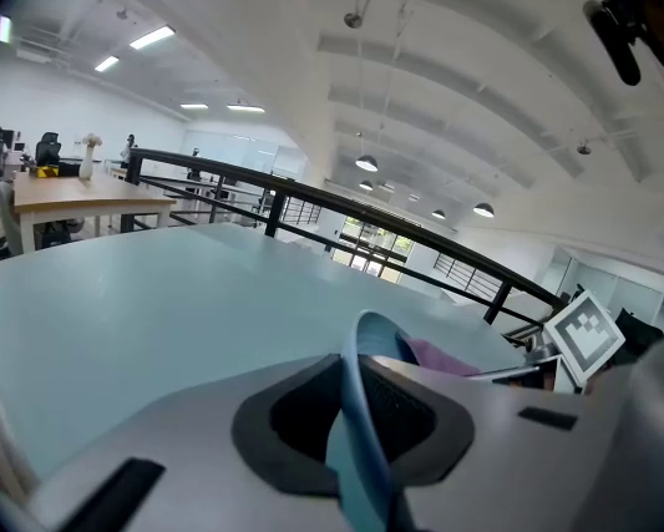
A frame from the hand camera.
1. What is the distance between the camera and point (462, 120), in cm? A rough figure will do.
Its depth is about 261 cm.
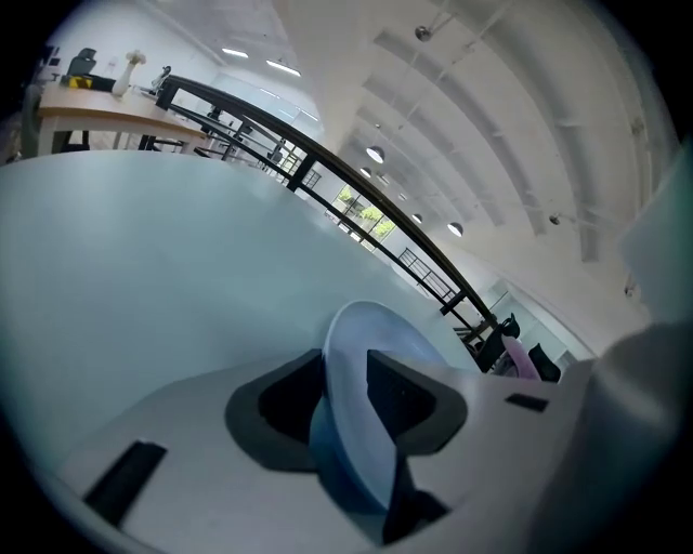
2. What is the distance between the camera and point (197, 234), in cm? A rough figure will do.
Its depth is about 14 cm.
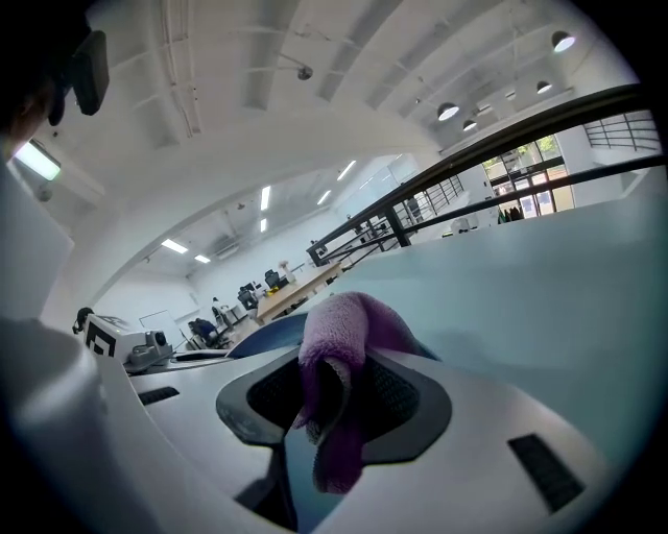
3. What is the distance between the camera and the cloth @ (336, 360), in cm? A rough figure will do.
Its depth is about 8 cm.
